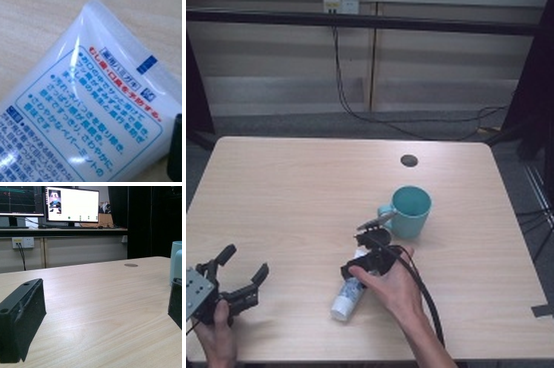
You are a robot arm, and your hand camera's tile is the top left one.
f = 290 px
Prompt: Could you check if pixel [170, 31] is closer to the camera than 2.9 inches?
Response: No

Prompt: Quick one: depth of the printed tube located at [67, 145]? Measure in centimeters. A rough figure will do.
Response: Looks like 10 centimeters.

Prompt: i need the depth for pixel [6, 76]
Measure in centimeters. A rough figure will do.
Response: Around 12 centimeters.

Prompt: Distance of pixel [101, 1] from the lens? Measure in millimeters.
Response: Looks like 124 millimeters.

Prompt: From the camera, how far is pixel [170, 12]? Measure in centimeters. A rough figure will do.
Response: 12 centimeters from the camera.

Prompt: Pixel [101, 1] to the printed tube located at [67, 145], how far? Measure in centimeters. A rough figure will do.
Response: Somewhere around 6 centimeters.

